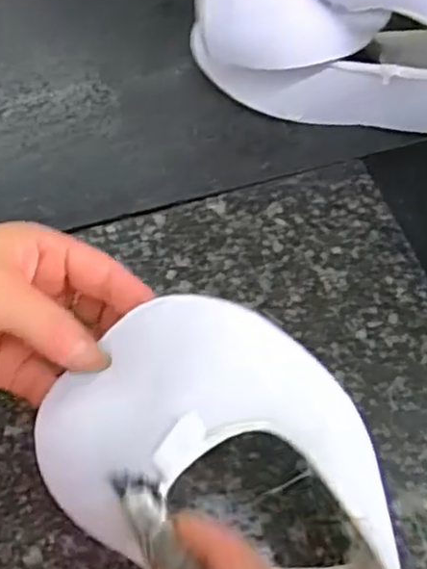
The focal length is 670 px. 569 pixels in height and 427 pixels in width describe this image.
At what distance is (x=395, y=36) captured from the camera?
1.413ft

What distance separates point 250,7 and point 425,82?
11.4 centimetres

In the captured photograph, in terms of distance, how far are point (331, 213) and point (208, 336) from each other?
0.172 metres

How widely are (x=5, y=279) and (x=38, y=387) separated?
54 millimetres

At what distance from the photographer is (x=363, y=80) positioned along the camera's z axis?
41.4 centimetres

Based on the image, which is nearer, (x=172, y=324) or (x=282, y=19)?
(x=172, y=324)

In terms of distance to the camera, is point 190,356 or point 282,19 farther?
point 282,19

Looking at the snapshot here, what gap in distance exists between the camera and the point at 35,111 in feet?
1.392

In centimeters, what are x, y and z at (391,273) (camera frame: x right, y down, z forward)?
(10.3, -0.7, 40.8)

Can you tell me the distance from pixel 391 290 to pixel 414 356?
40 mm

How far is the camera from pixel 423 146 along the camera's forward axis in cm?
45.5

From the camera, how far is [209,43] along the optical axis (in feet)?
1.340

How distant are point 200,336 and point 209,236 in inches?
5.24

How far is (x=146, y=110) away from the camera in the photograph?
434mm

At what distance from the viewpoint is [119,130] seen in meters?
0.426

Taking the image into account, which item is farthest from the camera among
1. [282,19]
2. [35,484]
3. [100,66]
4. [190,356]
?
[100,66]

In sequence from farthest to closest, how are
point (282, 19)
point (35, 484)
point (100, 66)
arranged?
point (100, 66), point (282, 19), point (35, 484)

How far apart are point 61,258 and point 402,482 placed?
206 millimetres

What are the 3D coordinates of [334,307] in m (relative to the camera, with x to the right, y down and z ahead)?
(0.067, 0.012, 0.393)

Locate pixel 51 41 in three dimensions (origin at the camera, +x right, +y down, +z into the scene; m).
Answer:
(-0.117, -0.176, 0.471)

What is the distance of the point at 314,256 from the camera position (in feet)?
1.329

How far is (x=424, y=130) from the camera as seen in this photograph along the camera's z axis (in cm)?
45.1
